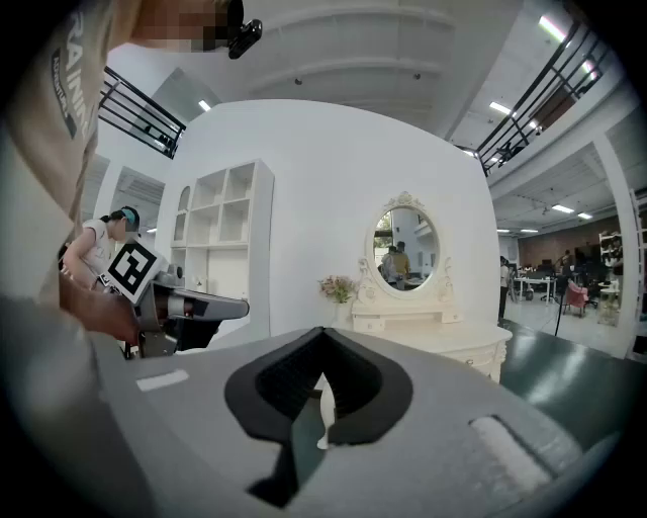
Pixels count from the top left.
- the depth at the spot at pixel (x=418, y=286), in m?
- about 0.936 meters
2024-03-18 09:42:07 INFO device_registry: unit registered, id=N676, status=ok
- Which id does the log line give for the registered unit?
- The id in the log line is N676.
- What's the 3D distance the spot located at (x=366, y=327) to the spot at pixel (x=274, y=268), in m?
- about 0.761 meters
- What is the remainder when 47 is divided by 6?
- Five
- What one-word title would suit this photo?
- Workspace
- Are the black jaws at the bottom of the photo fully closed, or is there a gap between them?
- Open, with a gap
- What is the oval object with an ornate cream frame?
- It is a mirror on a dressing table.
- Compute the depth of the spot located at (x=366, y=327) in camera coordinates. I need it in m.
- about 0.762 meters
